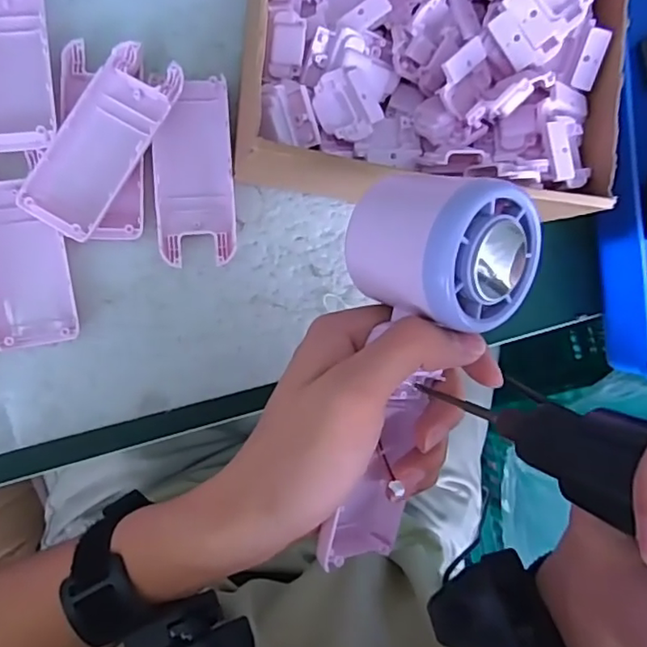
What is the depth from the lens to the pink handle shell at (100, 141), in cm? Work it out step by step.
Edges: (174, 63), (64, 235)
Actual size across the line of sight ≈ 10.8 cm
Size in the image = √((174 - 64)² + (235 - 63)²) = 204 px
Focal length ≈ 580 px
Distance from the camera = focal length · actual size / size in the image = 580 · 10.8 / 204 = 30.7 cm
